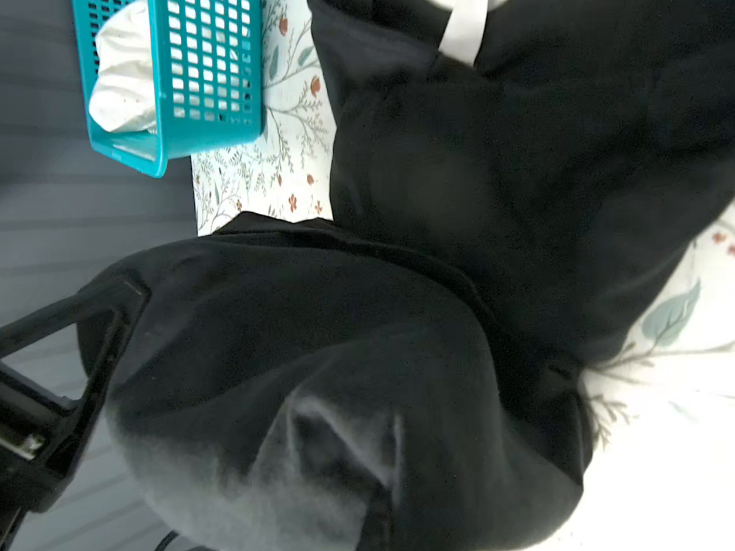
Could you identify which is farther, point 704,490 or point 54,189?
point 54,189

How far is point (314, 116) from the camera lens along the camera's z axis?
1.141 feet

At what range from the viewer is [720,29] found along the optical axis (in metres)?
0.129

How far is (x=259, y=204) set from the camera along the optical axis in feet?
1.487

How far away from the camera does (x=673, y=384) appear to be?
163 mm

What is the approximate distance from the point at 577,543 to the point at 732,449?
0.099 m

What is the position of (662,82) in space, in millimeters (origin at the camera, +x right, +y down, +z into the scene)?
(111, -68, 136)

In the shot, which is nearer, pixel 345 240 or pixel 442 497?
pixel 442 497

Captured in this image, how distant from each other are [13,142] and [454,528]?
687 millimetres

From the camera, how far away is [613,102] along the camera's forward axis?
14.9 cm

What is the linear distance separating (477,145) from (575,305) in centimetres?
8.8

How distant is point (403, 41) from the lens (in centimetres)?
22.7

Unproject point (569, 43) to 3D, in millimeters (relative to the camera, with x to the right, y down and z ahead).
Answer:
(93, -100, 170)

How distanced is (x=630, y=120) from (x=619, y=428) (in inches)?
5.34

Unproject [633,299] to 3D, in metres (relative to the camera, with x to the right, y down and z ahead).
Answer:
(0.116, 0.010, 0.159)

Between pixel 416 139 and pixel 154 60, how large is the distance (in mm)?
229

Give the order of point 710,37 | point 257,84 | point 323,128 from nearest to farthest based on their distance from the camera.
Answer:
point 710,37
point 323,128
point 257,84

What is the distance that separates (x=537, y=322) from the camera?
184 millimetres

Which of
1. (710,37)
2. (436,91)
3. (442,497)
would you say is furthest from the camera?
(436,91)

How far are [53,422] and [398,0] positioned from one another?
0.886 feet

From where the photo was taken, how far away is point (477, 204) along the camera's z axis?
19.6 centimetres

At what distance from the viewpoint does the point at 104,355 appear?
0.189 m

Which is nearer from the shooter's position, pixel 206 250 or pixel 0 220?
pixel 206 250
